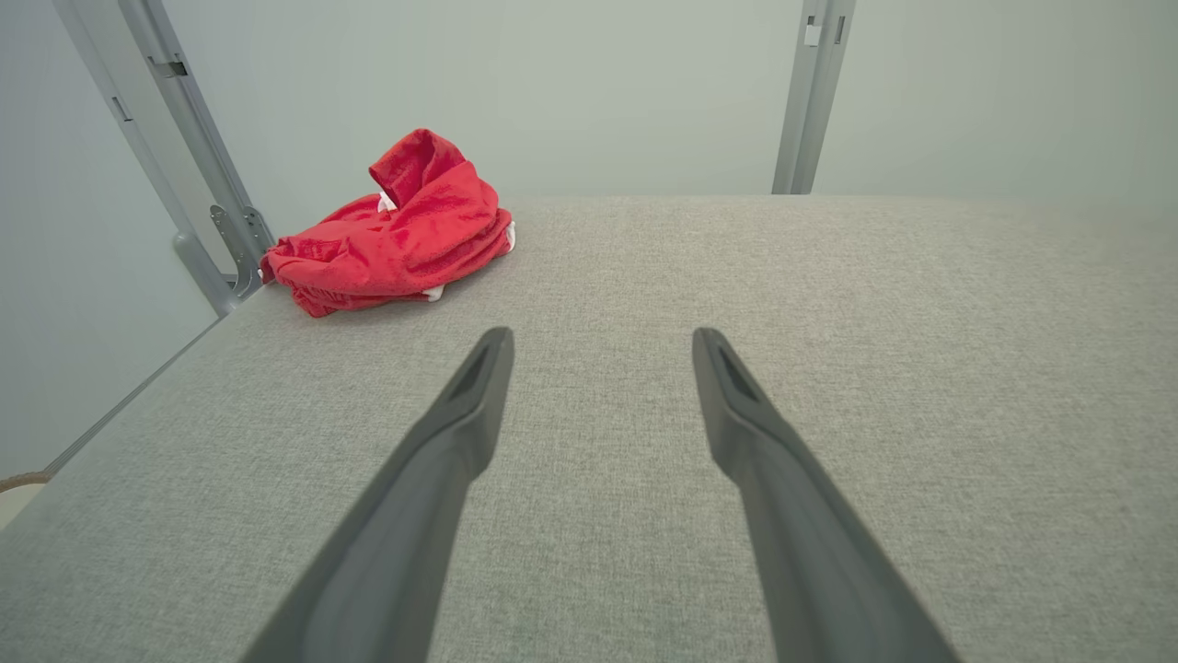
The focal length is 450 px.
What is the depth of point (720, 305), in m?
0.275
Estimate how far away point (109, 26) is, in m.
0.561
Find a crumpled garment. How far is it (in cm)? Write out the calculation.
Pixel: (395, 234)
Endpoints: (309, 315), (478, 177)
Size in the image = √((478 - 309)² + (315 - 177)²) = 218 px
True size ≈ 14.6 cm
Depth = focal length · true size / size in the image = 450 · 14.6 / 218 = 30.1 cm
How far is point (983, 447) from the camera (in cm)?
18.9
